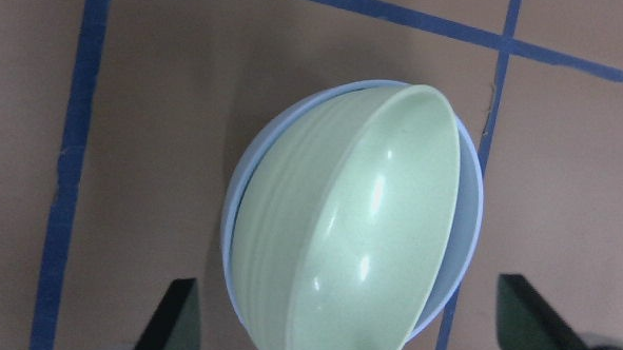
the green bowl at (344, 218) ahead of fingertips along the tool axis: 10.1 cm
